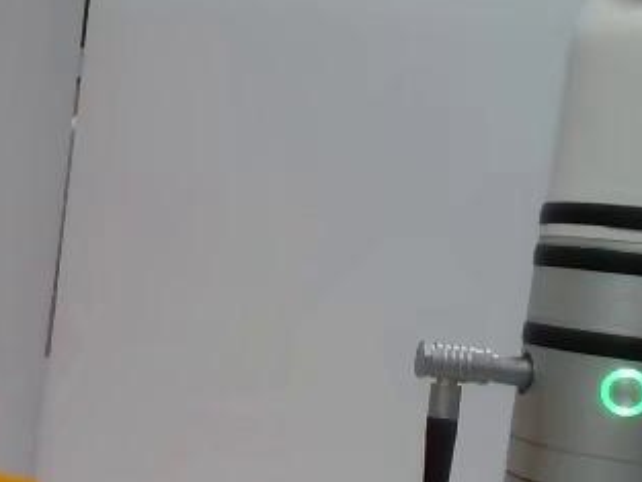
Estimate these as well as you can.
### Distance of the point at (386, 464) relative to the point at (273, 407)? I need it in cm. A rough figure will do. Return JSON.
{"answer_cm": 8}

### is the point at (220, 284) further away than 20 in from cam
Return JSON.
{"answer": true}

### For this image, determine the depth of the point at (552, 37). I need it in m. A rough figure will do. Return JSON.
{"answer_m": 0.79}

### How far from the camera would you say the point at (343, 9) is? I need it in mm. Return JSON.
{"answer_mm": 822}

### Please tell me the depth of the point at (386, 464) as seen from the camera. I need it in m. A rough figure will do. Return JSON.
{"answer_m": 0.79}

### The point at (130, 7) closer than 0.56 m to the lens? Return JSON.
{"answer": false}

